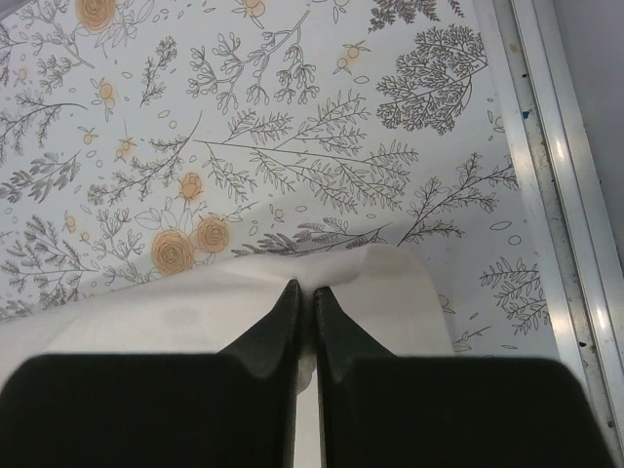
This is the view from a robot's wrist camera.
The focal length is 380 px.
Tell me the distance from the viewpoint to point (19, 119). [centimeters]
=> about 33.2 centimeters
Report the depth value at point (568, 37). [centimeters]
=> about 19.9 centimeters
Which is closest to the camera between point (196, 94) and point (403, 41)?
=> point (403, 41)
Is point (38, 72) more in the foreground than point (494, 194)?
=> no
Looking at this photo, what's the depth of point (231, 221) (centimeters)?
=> about 27.6 centimeters
